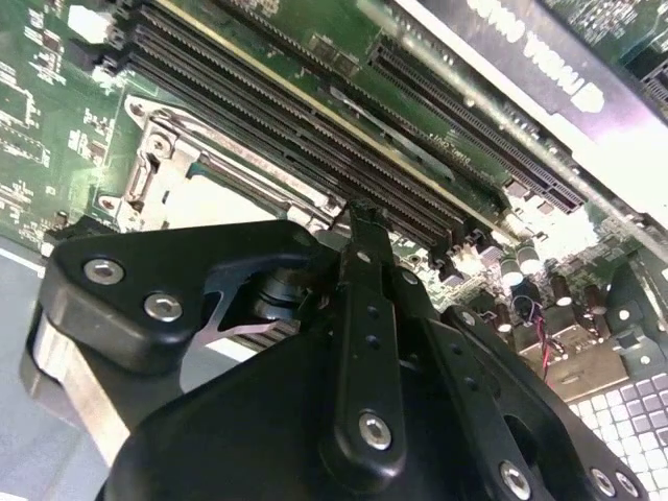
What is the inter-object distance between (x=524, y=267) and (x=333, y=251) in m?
0.088

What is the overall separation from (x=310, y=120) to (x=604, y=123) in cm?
9.6

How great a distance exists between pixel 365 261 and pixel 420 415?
0.165ft

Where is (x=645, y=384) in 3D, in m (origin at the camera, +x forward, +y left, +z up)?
(0.157, -0.121, -0.052)

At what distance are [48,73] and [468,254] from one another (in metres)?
0.167

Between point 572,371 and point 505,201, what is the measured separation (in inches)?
3.61

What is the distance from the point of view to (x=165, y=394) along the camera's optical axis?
0.067 metres

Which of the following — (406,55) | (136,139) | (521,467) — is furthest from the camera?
(136,139)

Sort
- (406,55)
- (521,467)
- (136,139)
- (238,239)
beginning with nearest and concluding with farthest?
(521,467), (238,239), (406,55), (136,139)

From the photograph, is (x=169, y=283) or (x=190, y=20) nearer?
(x=169, y=283)

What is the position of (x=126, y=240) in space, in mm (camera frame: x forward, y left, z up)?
(80, 40, 2)

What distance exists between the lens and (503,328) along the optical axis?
0.188 m

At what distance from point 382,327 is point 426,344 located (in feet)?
0.041

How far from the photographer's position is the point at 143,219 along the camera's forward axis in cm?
18.1

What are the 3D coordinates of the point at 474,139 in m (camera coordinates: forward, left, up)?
(0.132, -0.046, 0.035)

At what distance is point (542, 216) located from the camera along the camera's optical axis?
159mm

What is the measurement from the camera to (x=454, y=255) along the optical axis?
0.161m

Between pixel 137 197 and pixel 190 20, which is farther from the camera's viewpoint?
pixel 137 197

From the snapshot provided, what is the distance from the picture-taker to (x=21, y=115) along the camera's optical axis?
0.160 meters

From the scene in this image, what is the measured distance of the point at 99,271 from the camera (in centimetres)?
7.0

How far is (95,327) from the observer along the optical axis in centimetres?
6.6

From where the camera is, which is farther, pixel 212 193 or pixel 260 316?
pixel 212 193

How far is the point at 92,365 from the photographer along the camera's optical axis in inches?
2.59
